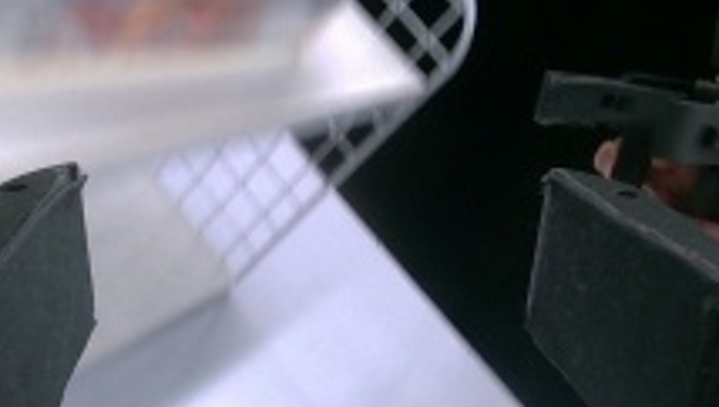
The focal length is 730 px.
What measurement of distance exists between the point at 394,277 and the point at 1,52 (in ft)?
1.718

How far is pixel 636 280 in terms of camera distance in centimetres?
9.1

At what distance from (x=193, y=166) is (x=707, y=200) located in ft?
1.137

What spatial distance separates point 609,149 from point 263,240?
0.268 metres

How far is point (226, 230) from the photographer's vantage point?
1.769 feet

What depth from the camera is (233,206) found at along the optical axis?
563mm

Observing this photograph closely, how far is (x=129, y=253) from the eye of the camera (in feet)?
1.458

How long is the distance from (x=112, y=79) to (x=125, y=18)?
0.089 feet

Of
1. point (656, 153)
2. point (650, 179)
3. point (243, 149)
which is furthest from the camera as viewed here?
point (243, 149)

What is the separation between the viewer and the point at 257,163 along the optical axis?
0.622 metres

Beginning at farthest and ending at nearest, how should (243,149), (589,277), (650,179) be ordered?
1. (243,149)
2. (650,179)
3. (589,277)

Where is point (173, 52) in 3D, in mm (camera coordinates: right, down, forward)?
(-60, -48, 228)

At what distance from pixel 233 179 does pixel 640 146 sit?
1.027 feet

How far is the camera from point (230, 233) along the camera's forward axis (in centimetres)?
54.0

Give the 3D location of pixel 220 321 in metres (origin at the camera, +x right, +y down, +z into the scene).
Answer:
(-0.094, 0.079, 0.478)

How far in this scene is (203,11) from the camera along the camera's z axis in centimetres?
21.7

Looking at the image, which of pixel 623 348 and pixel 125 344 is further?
pixel 125 344

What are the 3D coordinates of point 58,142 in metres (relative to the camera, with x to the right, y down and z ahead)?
(-0.079, -0.016, 0.184)

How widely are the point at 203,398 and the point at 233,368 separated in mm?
38

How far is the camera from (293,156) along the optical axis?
26.31 inches

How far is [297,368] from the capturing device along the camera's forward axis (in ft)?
1.644

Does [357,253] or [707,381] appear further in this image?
[357,253]
